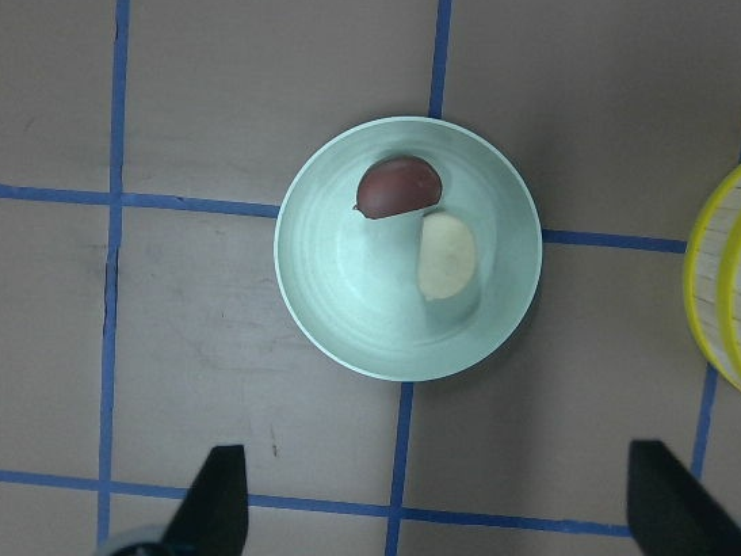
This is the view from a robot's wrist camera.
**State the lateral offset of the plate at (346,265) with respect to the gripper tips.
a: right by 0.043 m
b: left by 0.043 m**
b

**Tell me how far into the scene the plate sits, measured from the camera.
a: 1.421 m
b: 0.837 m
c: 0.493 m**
c

